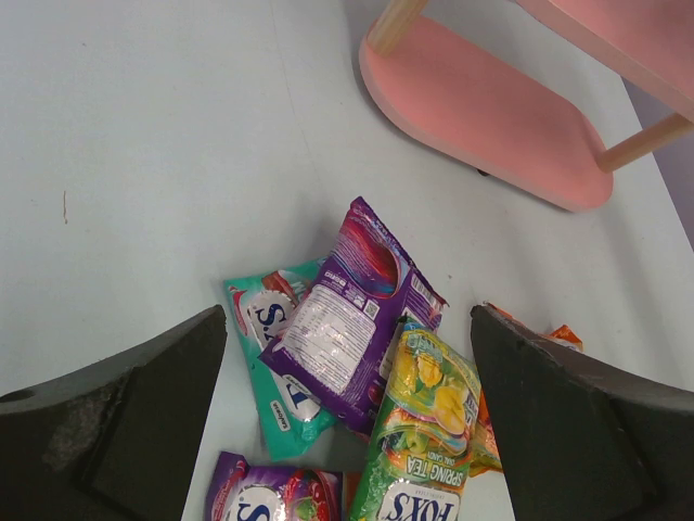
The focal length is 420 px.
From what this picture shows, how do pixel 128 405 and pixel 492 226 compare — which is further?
pixel 492 226

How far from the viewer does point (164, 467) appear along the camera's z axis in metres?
0.10

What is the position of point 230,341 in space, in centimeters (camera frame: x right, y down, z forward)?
(-8.8, 5.6, 31.1)

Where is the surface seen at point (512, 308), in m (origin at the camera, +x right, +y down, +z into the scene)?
(0.175, 0.048, 0.458)

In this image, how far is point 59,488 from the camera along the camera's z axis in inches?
2.64

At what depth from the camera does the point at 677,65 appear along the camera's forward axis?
0.37 m

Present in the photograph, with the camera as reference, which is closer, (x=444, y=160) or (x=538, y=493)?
(x=538, y=493)

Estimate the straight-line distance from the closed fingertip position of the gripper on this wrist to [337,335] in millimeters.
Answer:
145

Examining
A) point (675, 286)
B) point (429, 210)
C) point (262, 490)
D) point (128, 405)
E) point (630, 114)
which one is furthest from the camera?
point (630, 114)

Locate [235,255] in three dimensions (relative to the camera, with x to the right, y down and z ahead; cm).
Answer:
(-9.1, -0.7, 33.6)

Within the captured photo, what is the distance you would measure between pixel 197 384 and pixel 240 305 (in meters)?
0.18

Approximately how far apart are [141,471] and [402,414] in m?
0.22

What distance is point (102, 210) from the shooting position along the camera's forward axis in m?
0.30

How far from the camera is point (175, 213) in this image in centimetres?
32.4

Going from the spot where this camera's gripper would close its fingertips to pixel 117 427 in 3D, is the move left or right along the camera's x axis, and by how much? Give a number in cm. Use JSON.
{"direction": "left", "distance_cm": 4.3}

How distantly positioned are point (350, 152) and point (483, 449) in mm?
302

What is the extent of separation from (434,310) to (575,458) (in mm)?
282

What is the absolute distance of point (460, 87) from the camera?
48.6 centimetres

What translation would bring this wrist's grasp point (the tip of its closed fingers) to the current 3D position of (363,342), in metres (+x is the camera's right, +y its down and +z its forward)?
(0.011, 0.038, 0.153)

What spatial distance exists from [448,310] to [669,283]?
425 mm

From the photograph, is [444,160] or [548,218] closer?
[444,160]

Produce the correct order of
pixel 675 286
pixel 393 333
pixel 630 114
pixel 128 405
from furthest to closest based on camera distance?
pixel 630 114, pixel 675 286, pixel 393 333, pixel 128 405

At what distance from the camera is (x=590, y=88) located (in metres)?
0.69

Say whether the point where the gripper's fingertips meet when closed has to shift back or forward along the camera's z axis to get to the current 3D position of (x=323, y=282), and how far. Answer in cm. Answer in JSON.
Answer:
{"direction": "forward", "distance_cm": 14.7}

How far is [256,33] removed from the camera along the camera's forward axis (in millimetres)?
411

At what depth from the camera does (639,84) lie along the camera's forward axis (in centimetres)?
35.7

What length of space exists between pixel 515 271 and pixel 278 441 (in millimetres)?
320
